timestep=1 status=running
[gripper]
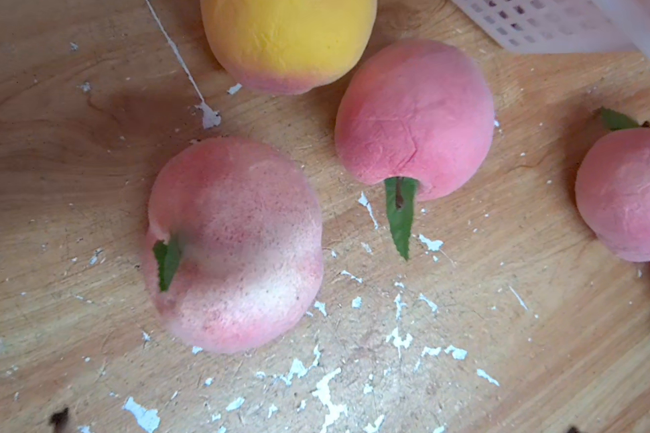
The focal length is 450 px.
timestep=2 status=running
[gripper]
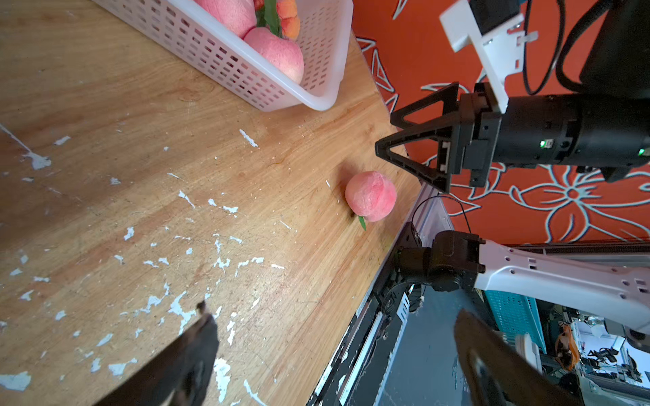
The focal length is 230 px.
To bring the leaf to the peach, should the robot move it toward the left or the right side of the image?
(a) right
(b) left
a
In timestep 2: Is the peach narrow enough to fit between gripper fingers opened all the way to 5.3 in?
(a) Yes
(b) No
a
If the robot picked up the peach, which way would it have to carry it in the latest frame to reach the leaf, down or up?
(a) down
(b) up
b
